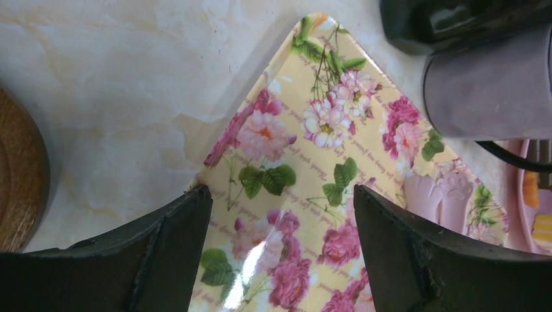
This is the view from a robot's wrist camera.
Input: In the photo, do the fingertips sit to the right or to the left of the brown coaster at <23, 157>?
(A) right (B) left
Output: (A) right
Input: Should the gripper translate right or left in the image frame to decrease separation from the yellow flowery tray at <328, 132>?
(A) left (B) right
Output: (B) right
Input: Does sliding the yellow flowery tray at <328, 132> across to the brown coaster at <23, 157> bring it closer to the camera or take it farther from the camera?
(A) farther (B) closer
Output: (B) closer
